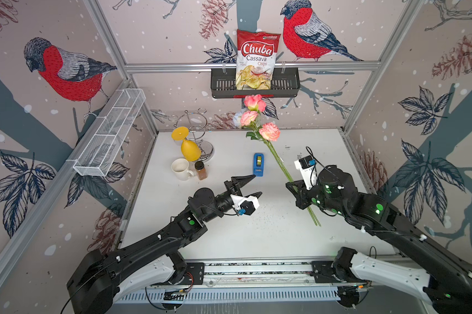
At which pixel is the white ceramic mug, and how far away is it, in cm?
(180, 166), 99.1 cm
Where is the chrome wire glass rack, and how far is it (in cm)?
(195, 120), 122.5 cm
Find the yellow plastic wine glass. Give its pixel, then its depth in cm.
(190, 150), 92.1 cm
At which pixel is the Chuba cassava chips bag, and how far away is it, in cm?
(255, 63), 86.3 cm
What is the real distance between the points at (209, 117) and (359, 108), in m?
0.871
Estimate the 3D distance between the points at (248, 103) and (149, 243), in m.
0.555
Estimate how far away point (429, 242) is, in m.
0.421
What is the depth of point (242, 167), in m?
1.056
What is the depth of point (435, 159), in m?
0.687
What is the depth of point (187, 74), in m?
1.012
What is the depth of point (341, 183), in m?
0.455
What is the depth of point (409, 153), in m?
0.795
